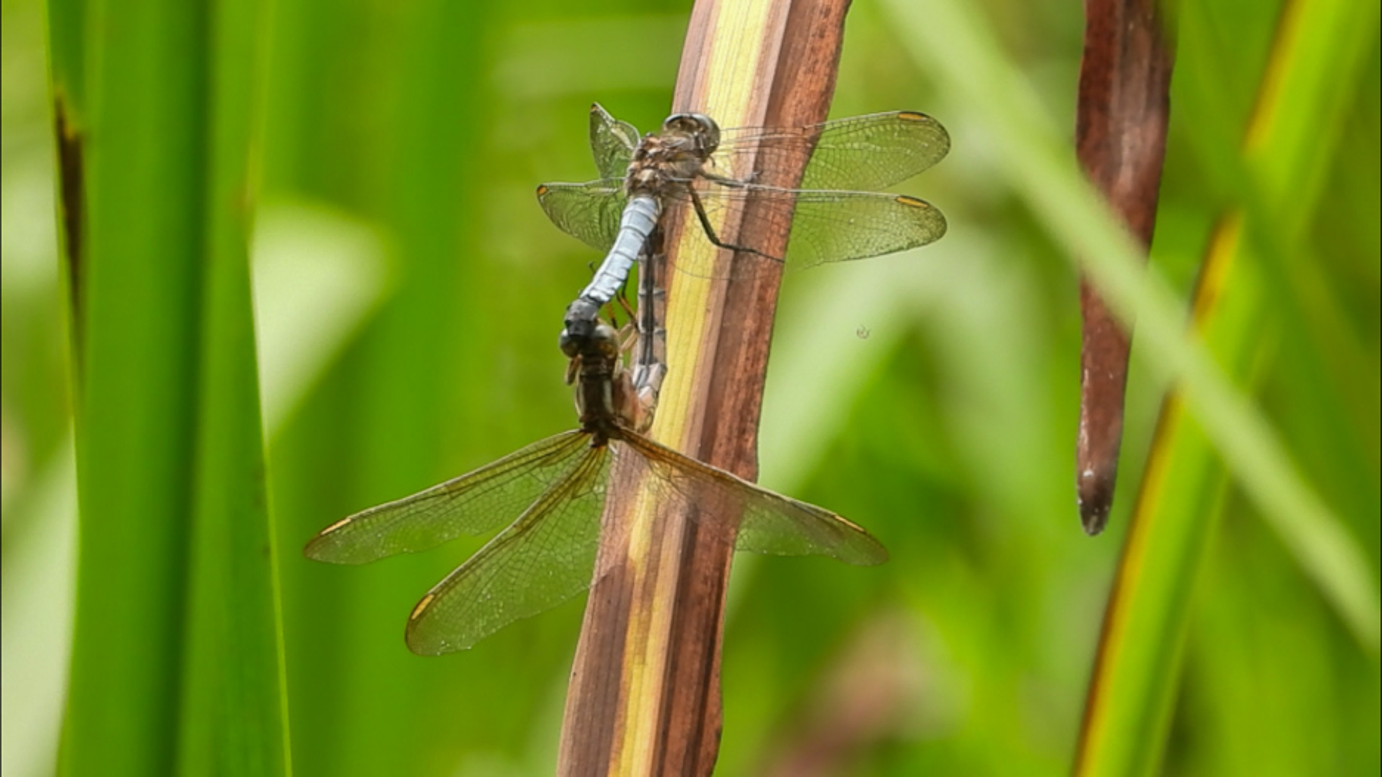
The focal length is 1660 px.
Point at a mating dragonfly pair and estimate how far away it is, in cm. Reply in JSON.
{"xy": [624, 401], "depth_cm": 18.9}
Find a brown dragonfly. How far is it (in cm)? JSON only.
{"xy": [571, 512], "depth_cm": 19.4}
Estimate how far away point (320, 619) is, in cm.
20.2
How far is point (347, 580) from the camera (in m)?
0.20
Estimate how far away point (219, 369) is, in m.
0.14
